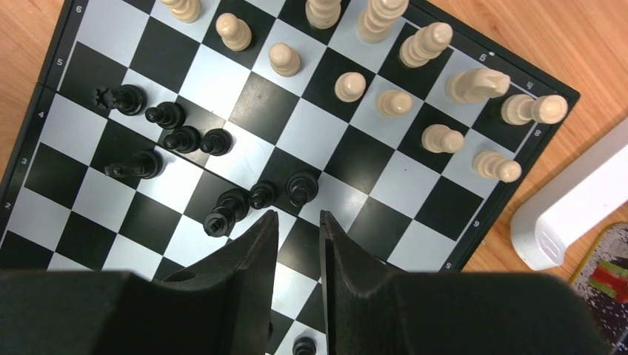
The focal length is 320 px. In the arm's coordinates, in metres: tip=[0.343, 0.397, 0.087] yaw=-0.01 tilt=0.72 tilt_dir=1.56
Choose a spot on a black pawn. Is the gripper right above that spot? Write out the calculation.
Black pawn: pixel (181, 140)
Going straight down, the gripper lands at: (300, 202)
Gap right in the image ≈ -0.063 m
Gap up in the image ≈ 0.035 m
Image right, in the arm's axes = (cos(yaw), sin(yaw)) = (cos(-0.01), sin(-0.01)) = (1.000, -0.010)
Image up, in the arm's axes = (-sin(yaw), cos(yaw)) = (0.010, 1.000)
Move = gap right * image right + gap up * image up = -0.063 * (1.000, -0.010) + 0.035 * (0.010, 1.000) = (-0.063, 0.036) m
New position = tip + move = (0.343, 0.397) + (-0.063, 0.036) = (0.280, 0.433) m
Length of the move = sqrt((-0.063)^2 + 0.036^2) = 0.073 m
Lined up (within 0.02 m)? 0.073 >= 0.02, so no
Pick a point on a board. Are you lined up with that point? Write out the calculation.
Board: pixel (88, 221)
Going straight down, the gripper lands at: (300, 202)
Gap right in the image ≈ -0.133 m
Gap up in the image ≈ -0.016 m
Image right, in the arm's axes = (cos(yaw), sin(yaw)) = (cos(-0.01), sin(-0.01)) = (1.000, -0.010)
Image up, in the arm's axes = (-sin(yaw), cos(yaw)) = (0.010, 1.000)
Move = gap right * image right + gap up * image up = -0.133 * (1.000, -0.010) + (-0.016) * (0.010, 1.000) = (-0.133, -0.015) m
New position = tip + move = (0.343, 0.397) + (-0.133, -0.015) = (0.210, 0.382) m
Length of the move = sqrt((-0.133)^2 + (-0.015)^2) = 0.134 m
Lined up (within 0.02 m)? 0.134 >= 0.02, so no
